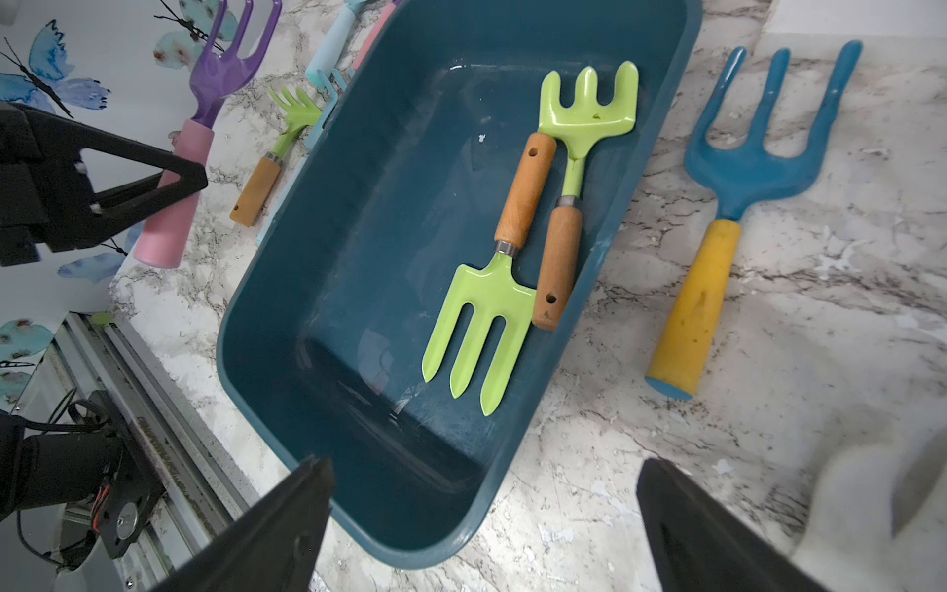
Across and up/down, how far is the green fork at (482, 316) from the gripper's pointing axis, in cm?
Move the gripper 0.3 centimetres right and 3.3 centimetres down.
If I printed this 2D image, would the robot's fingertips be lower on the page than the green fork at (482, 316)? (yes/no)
Yes.
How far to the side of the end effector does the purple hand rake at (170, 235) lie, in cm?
Close to 21.6 centimetres left.
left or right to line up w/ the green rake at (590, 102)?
That's right.
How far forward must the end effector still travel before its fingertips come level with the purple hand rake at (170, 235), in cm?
15.9 centimetres from the fingertips.
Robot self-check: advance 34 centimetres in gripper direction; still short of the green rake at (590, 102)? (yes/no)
no
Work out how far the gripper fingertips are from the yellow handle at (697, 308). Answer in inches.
Looks like 6.2 inches.
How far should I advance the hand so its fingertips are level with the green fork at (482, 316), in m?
0.145 metres more.
